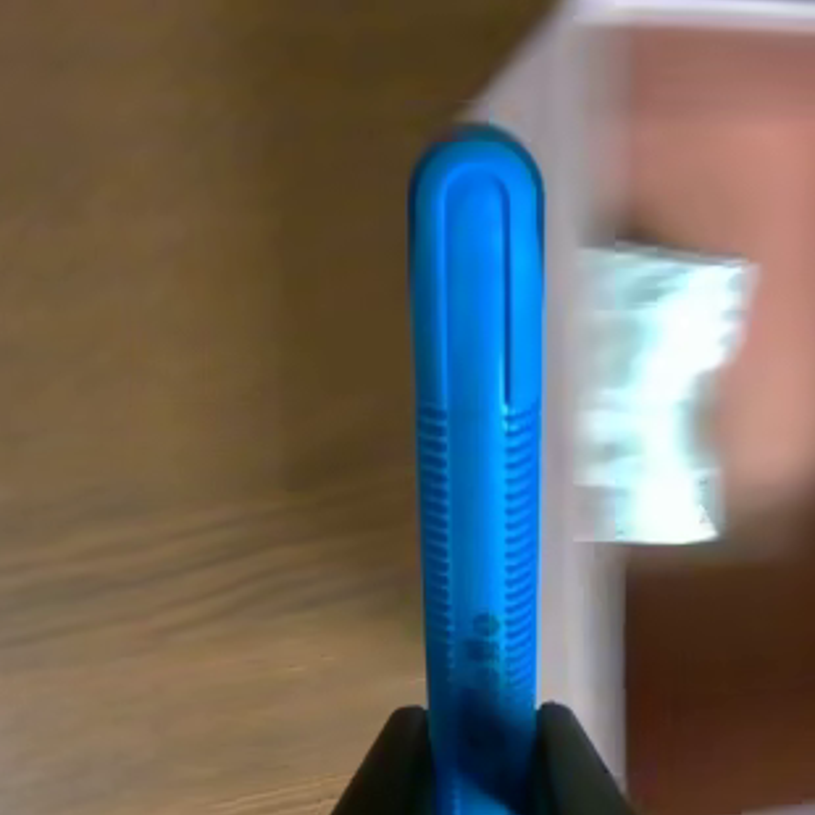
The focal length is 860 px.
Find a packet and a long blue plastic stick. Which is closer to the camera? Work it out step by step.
Packet: pixel (661, 393), depth: about 24.1 cm
Long blue plastic stick: pixel (477, 448), depth: about 7.0 cm
Depths: 7.0 < 24.1
Closer to the camera: long blue plastic stick
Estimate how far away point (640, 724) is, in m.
0.275
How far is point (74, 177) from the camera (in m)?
0.230
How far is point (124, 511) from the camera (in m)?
0.242
